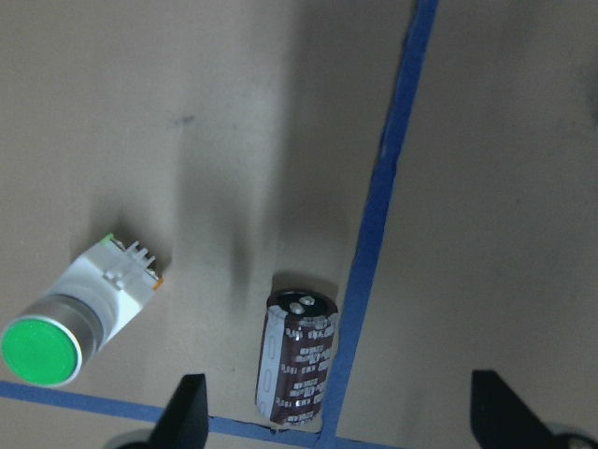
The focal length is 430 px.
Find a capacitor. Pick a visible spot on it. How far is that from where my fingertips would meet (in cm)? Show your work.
Where the fingertips would meet: pixel (334, 381), depth ≈ 16.0 cm
Capacitor: pixel (300, 323), depth ≈ 17.1 cm
Forward = object depth - fingertip depth = 17.1 - 16.0 = 1.1 cm
Right of the fingertips ≈ -1.3 cm
Down from the fingertips ≈ -1.9 cm
Distance = √(forward² + right² + down²) = √(1.1² + (-1.3)² + (-1.9)²) = 2.6 cm
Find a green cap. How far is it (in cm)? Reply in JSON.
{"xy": [38, 350], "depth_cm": 14.0}
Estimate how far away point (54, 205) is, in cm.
19.1
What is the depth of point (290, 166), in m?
0.184
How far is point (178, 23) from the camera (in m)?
0.169
